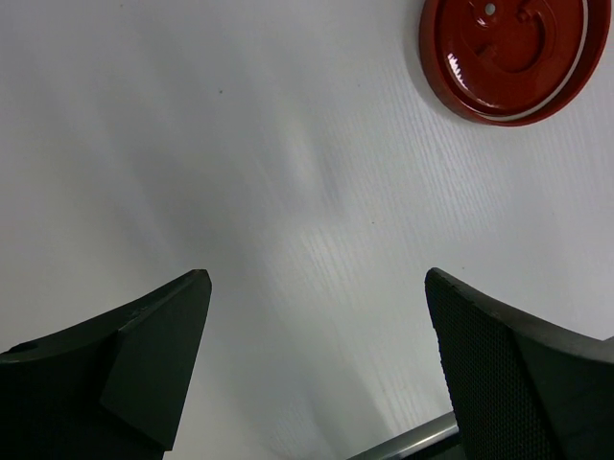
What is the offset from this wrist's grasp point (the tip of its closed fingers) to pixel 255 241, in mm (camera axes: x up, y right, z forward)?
(12, -39, 104)

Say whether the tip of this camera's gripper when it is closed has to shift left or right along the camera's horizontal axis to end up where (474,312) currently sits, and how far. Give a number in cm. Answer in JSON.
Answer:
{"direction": "right", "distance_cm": 4.3}

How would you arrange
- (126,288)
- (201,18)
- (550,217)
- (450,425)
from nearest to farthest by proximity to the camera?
(201,18) → (126,288) → (550,217) → (450,425)

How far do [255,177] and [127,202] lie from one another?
83 millimetres

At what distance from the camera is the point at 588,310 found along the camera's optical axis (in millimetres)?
303

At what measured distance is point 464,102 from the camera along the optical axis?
9.43 inches

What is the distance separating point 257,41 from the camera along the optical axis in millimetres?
222

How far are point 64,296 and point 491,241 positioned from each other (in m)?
0.301

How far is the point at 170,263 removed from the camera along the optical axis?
0.249 m

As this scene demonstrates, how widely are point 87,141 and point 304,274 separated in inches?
6.31

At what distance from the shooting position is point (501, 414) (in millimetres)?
87

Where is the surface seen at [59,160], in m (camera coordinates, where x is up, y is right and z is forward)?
(0.043, -0.153, 0.225)

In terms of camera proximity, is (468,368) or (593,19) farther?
(593,19)

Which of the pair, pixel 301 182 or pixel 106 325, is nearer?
pixel 106 325

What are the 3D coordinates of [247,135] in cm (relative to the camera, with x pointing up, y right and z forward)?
(6.0, -4.0, 23.5)

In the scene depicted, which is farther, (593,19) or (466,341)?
(593,19)

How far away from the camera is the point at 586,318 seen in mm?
304

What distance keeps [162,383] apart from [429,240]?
209mm

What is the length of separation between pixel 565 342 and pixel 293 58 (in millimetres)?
207

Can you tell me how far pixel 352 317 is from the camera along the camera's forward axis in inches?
10.91

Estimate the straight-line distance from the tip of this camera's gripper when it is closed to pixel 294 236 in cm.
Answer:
10.8

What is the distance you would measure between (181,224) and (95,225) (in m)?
0.054

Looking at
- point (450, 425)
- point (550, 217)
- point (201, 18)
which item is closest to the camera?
point (201, 18)

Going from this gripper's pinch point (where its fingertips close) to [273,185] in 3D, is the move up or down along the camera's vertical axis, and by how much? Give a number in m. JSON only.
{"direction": "up", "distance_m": 0.049}

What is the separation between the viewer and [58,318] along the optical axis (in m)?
0.250

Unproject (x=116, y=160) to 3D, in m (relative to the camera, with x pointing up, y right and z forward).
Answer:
(0.043, -0.120, 0.229)

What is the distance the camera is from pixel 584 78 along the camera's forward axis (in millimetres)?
239
